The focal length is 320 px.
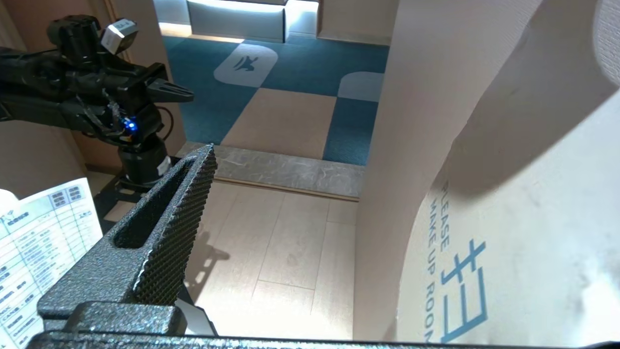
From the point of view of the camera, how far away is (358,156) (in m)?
1.64

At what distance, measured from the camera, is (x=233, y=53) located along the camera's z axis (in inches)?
104.02

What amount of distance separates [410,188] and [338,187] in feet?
3.15

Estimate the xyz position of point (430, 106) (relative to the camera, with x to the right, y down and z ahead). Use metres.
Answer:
(0.162, -0.091, 0.434)

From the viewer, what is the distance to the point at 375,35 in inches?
119.76

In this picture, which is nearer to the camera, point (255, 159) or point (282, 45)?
point (255, 159)

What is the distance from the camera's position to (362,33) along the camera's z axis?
9.986ft

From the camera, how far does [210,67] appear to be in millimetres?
2431

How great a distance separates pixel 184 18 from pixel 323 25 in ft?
4.17

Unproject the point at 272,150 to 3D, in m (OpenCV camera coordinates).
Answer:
(-0.189, -0.121, 1.646)

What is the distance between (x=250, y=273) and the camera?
1.11 m

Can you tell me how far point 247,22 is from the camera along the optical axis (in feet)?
9.21

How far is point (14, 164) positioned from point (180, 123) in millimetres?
668

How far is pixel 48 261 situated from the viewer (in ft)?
1.21

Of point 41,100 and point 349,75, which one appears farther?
point 349,75

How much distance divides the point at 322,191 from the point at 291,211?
0.17 meters

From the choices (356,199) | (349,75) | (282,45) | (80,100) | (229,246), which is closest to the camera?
(80,100)

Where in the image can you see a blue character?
(465,295)
